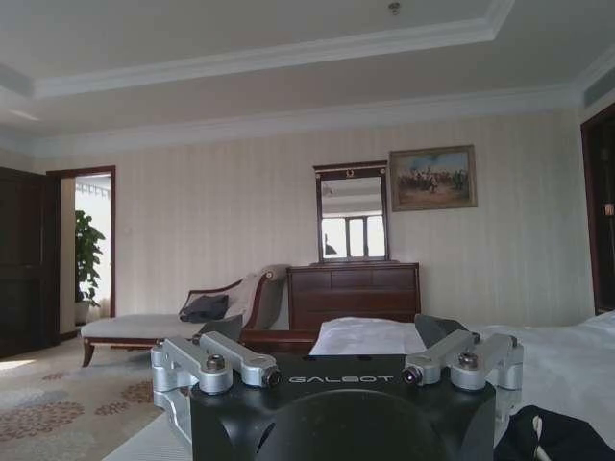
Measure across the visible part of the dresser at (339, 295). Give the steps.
Physical size ≈ 114.3 cm
Edges: (288, 298), (419, 292)
Size in pixels = √((419 − 288)² + (298 − 292)²) = 131 px
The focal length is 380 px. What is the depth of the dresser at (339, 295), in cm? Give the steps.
Depth = focal length × physical size ÷ size in pixels = 380 × 114.3 ÷ 131 = 331.6 cm
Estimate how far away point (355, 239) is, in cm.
378.8
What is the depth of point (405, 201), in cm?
375.1
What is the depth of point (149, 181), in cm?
427.6
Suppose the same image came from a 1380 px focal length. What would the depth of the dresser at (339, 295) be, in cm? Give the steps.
Depth = focal length × physical size ÷ size in pixels = 1380 × 114.3 ÷ 131 = 1204.1 cm
